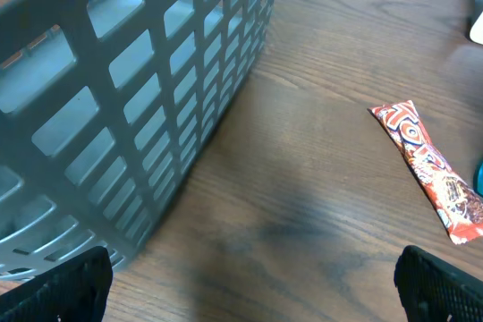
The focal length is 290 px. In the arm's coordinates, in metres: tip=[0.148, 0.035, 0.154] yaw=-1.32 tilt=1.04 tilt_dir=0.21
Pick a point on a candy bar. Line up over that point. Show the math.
Candy bar: pixel (433, 174)
Going straight down, the gripper lands at: (232, 315)
Error right in the image ≈ 0.200 m
Error up in the image ≈ 0.126 m
Image right, in the arm's axes = (cos(yaw), sin(yaw)) = (cos(-1.32), sin(-1.32)) = (0.248, -0.969)
Image up, in the arm's axes = (-sin(yaw), cos(yaw)) = (0.969, 0.248)
Move = error right * image right + error up * image up = 0.200 * (0.248, -0.969) + 0.126 * (0.969, 0.248) = (0.172, -0.163) m
New position = tip + move = (0.148, 0.035) + (0.172, -0.163) = (0.320, -0.128) m
Distance to move = sqrt(0.172^2 + (-0.163)^2) = 0.237 m
Already lined up (within 0.02 m)? 0.237 >= 0.02, so no
